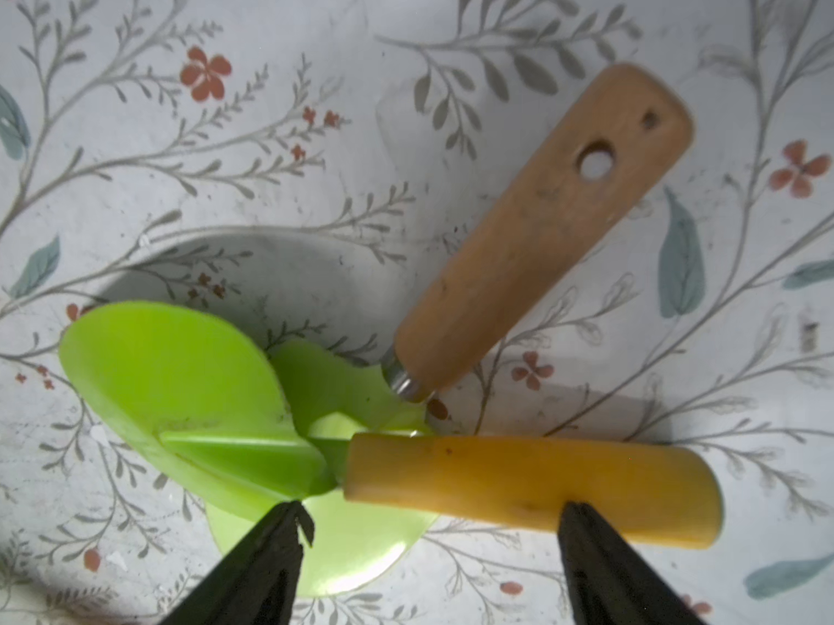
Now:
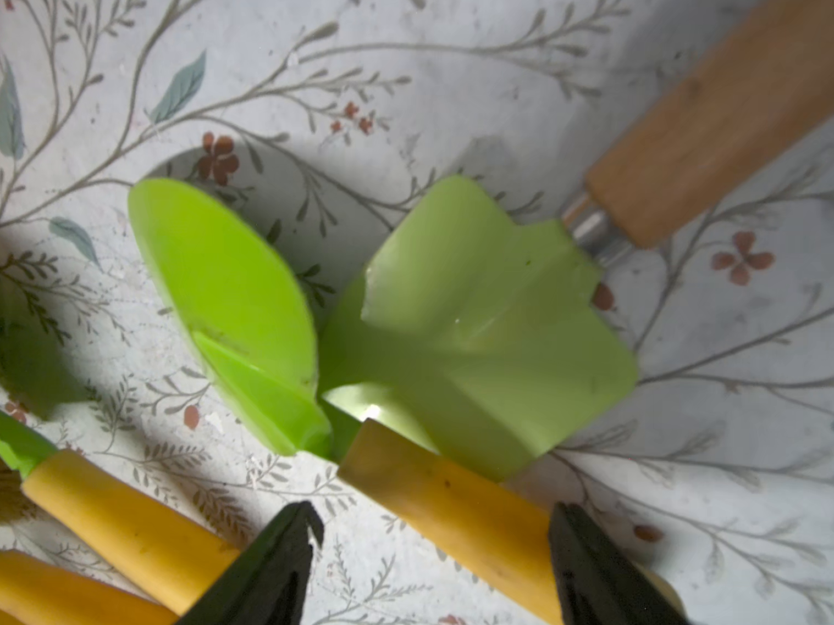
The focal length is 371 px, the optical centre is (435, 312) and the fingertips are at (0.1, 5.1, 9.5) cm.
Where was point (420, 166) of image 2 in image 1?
[272, 320]
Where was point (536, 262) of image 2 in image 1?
[373, 399]
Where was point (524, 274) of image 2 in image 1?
[368, 406]
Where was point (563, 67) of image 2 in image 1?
[373, 240]
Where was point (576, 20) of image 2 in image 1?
[376, 206]
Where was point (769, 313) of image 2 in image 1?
[559, 407]
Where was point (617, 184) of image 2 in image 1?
[410, 353]
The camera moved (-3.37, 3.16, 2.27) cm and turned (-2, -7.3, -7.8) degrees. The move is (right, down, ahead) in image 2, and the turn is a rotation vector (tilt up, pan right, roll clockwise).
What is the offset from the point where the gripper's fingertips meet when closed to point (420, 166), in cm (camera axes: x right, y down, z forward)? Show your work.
Match in image 1: (272, 320)
Lens distortion: small
With the camera's turn undone = (272, 320) rotated by (2, 7.3, 7.8) degrees = (327, 289)
Parallax in y = 289 - 166 = 123 px
Pixels from centre = 289 - 312 = -23 px
Depth = (focal length · move down - pixels from centre · move ahead) / parallax = (371 · 3.16 - (-23) · 2.27) / 123 = (1172.36 - (-52.21)) / 123 = 1224.57 / 123 = 10.0 cm
Right of the camera ≈ -0.4 cm
Down from the camera ≈ -3.7 cm
Offset = (right, down, depth) - fingertips = (-0.4, -3.7, 10.0) - (0.1, 5.1, 9.5) = (-0.5, -8.8, 0.5) cm
Would the fingertips close on that exact spot? no
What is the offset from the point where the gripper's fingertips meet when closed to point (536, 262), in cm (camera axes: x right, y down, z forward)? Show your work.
Match in image 1: (373, 399)
Lens distortion: small
With the camera's turn undone = (373, 399) rotated by (2, 7.3, 7.8) degrees = (411, 378)
Parallax in x = 411 - 536 = -125 px
Pixels from centre = 411 - 435 = -24 px
Depth = (focal length · move right - pixels from centre · move ahead) / parallax = (371 · (-3.37) - (-24) · 2.27) / (-125) = (-1250.27 - (-54.48)) / (-125) = -1195.79 / (-125) = 9.6 cm
Right of the camera = (x - centre x) · depth / focal length = (536 - 435) · 9.6 / 371 = 2.6 cm
Down from the camera = (y - centre y) · depth / focal length = (262 - 312) · 9.6 / 371 = -1.3 cm
Offset = (right, down, depth) - fingertips = (2.6, -1.3, 9.6) - (0.1, 5.1, 9.5) = (2.5, -6.4, 0.1) cm
Would the fingertips close on that exact spot? no
